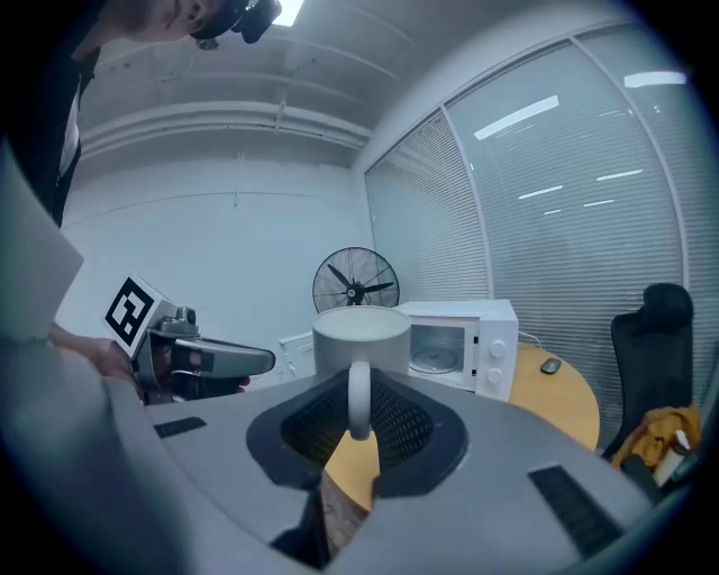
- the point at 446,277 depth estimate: 44in.
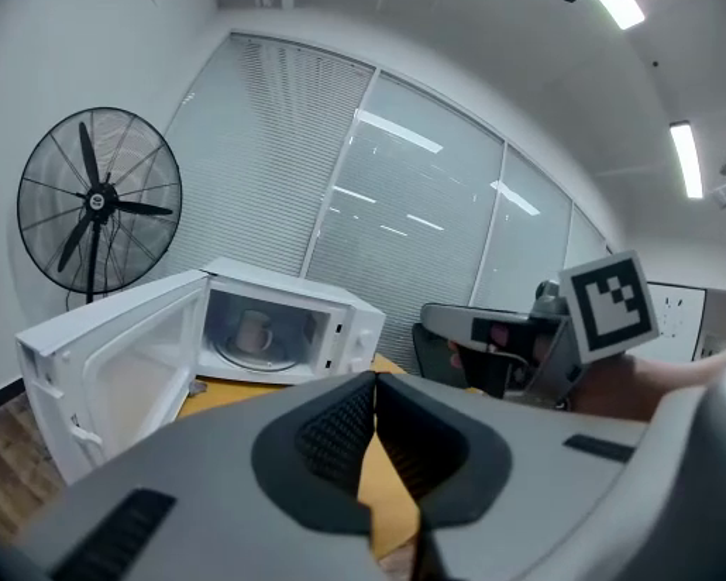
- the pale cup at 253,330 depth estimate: 20in.
